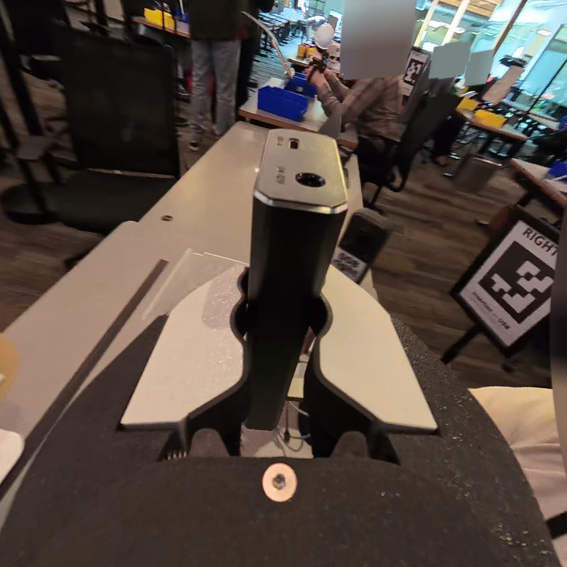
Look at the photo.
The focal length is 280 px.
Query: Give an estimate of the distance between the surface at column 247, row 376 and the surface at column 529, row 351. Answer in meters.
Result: 2.475 m
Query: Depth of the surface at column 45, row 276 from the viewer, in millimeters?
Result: 1425 mm
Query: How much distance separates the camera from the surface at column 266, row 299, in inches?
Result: 3.8 in
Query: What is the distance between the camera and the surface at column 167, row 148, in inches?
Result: 56.6 in
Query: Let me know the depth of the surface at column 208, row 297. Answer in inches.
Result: 4.0 in
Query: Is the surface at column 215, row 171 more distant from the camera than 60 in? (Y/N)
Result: N
